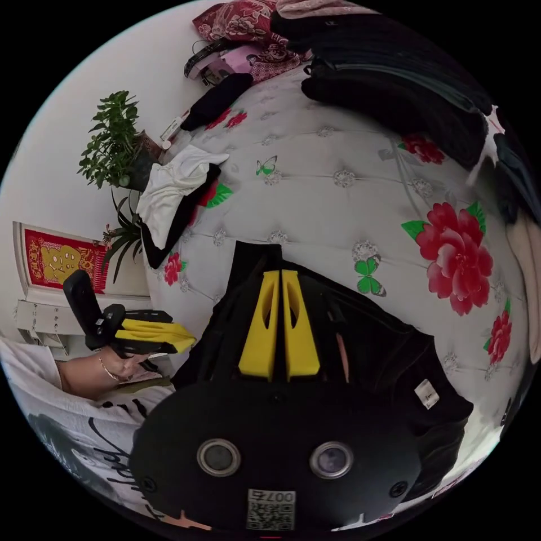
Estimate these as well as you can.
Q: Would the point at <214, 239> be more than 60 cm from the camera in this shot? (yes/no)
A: no
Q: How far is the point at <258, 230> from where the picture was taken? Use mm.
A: ~257 mm
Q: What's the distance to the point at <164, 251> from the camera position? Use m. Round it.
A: ~0.37 m
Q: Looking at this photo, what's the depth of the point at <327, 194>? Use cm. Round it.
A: ~21 cm
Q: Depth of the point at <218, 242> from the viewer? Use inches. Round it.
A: ~12 in
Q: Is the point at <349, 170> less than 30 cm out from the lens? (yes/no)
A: yes
